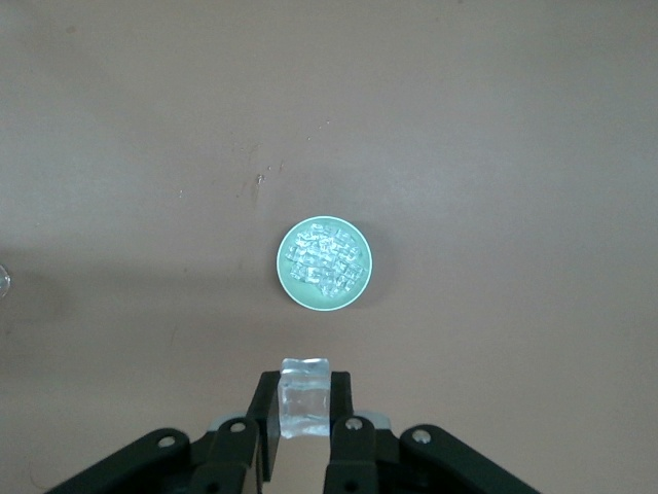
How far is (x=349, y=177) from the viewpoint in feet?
1.990

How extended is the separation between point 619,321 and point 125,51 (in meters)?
0.865

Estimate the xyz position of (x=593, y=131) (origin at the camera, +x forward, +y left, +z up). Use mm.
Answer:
(592, -394, 176)

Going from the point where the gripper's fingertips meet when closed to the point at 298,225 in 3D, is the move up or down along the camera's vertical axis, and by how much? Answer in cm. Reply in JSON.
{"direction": "up", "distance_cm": 9.2}

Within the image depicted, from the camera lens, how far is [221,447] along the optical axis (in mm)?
107

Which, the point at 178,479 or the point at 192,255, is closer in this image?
the point at 178,479

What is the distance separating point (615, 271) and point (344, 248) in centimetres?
41.9

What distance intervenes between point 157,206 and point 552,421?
709mm

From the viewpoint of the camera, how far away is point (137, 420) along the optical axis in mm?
642

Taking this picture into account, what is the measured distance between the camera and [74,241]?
2.043 ft

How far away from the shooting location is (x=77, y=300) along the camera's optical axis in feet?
2.066

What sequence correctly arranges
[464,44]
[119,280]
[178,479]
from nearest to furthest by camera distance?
[178,479] → [464,44] → [119,280]

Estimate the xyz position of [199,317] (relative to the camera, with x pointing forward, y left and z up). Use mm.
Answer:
(627, 207, -109)

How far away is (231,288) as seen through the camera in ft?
2.043

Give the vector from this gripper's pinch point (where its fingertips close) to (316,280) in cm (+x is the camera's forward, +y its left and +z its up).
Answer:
(43.2, 1.2, 1.2)

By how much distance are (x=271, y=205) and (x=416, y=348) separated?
31.7cm

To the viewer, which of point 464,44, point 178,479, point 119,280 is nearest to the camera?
point 178,479

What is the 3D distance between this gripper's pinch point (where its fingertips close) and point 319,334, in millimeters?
467

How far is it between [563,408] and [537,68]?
1.726ft

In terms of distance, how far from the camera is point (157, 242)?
0.620 metres

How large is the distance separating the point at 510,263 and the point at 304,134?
0.372 m

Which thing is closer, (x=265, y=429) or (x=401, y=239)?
(x=265, y=429)

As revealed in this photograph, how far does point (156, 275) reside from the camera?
0.624 m

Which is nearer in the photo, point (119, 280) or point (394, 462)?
point (394, 462)

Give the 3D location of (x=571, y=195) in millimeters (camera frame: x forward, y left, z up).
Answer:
(600, -364, 81)

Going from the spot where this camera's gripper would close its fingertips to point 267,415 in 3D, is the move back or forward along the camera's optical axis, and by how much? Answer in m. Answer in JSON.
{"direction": "back", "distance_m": 0.036}

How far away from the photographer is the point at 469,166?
0.601 meters
